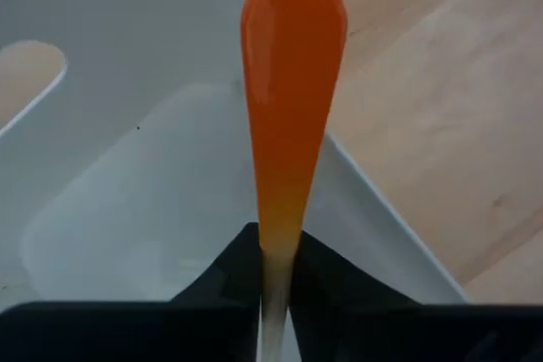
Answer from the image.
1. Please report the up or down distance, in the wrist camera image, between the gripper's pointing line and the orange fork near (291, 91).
50 mm up relative to the gripper axis.
